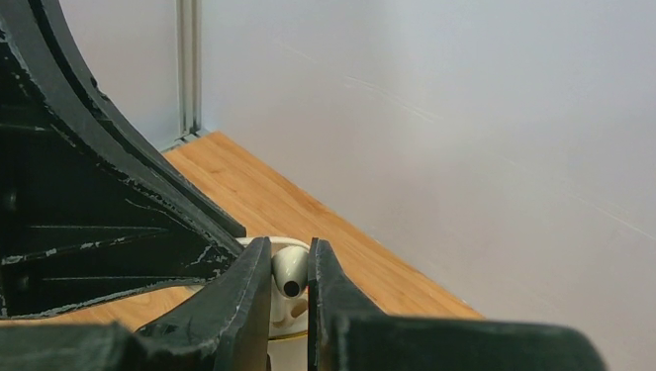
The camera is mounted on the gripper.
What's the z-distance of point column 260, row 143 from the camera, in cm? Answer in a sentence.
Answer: From where the picture was taken, point column 260, row 143 is about 77.6 centimetres away.
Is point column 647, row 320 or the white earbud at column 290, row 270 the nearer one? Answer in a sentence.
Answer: Comparing how far point column 647, row 320 and the white earbud at column 290, row 270 are from the camera, the nearer is the white earbud at column 290, row 270.
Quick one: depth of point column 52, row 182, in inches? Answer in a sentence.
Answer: In this image, the depth of point column 52, row 182 is roughly 4.3 inches.
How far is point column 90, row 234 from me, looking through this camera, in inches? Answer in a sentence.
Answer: The distance from the camera to point column 90, row 234 is 4.9 inches.
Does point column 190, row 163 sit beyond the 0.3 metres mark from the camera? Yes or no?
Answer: yes
